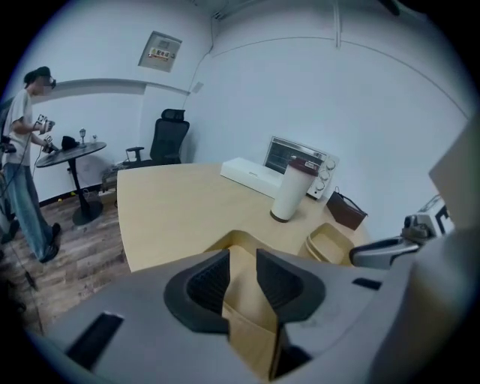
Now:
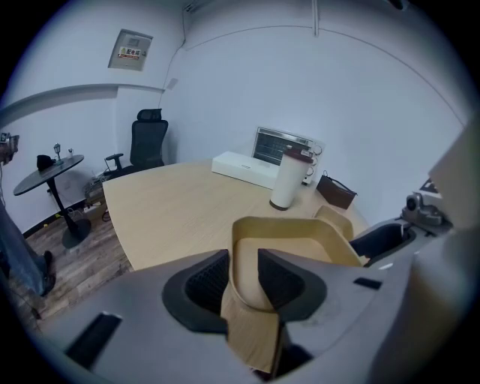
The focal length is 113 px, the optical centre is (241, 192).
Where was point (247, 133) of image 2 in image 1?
[261, 142]
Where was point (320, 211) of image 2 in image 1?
[322, 228]
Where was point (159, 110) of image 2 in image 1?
[182, 111]
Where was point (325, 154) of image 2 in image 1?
[339, 169]
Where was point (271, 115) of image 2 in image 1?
[288, 126]
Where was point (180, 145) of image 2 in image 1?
[198, 147]
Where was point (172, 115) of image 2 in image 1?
[194, 118]
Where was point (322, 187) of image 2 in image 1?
[331, 204]
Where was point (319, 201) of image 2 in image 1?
[324, 217]
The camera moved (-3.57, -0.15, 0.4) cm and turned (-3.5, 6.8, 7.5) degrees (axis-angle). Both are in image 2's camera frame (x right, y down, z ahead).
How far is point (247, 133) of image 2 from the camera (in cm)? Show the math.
In image 1: (261, 142)
Lens distortion: small
Without the rotation = (261, 142) rotated by (3.5, -6.8, -7.5) degrees = (241, 133)
Shift in x = 241 - 247 = -6 px, too small to triangulate
Estimated depth ~ 94.8 cm
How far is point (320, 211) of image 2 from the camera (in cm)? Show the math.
In image 1: (322, 228)
Lens distortion: too large to triangulate
Estimated depth ~ 31.8 cm
